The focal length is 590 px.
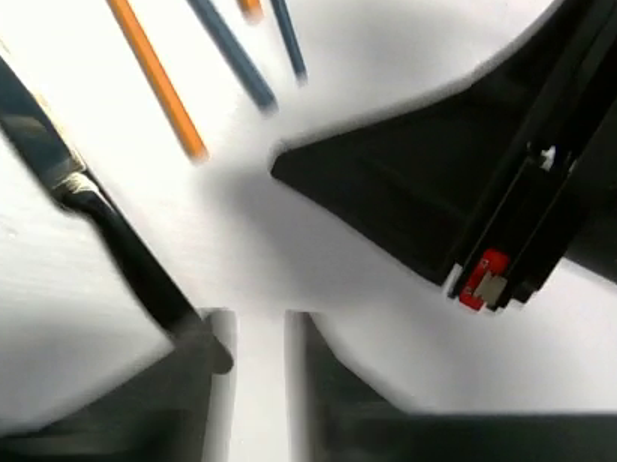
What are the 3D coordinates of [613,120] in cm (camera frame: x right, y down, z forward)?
(7.9, -2.8, 15.7)

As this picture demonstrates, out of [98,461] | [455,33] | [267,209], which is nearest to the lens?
[98,461]

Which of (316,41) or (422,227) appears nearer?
(422,227)

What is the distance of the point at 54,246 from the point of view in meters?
0.238

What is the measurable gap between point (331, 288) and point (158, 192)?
0.101 m

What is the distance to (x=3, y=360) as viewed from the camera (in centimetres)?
23.3

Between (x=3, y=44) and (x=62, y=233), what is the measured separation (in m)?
0.076

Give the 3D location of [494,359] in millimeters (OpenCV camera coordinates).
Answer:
(114, 79, 364)

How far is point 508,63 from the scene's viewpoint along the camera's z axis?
0.570 feet

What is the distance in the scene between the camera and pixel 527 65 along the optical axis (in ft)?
0.566

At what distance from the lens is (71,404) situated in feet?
0.274

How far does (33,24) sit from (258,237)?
0.130 meters

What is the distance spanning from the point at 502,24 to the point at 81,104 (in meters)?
0.232

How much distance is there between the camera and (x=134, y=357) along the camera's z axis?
10.5cm

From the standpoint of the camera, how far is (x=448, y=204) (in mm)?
195

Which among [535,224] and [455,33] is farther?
[455,33]

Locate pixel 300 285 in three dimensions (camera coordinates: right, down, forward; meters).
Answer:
(-0.004, 0.028, 0.295)

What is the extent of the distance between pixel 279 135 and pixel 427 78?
91 mm

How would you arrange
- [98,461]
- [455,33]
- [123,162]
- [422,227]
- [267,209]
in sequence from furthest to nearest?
[455,33], [267,209], [123,162], [422,227], [98,461]

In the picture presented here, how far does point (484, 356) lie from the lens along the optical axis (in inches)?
14.16

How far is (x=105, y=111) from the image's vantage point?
24.3 centimetres

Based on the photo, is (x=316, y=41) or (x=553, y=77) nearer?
(x=553, y=77)

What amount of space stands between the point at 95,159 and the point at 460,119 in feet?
0.481
